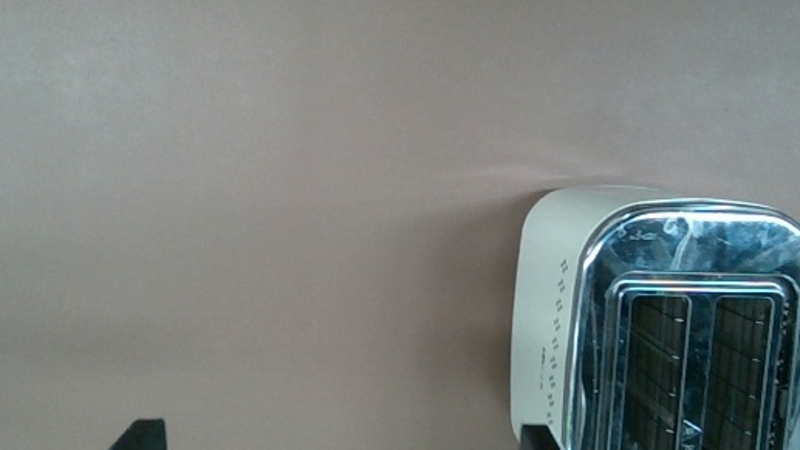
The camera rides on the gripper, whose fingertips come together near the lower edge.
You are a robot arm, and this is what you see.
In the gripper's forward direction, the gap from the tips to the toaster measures 222mm.
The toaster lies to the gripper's right.
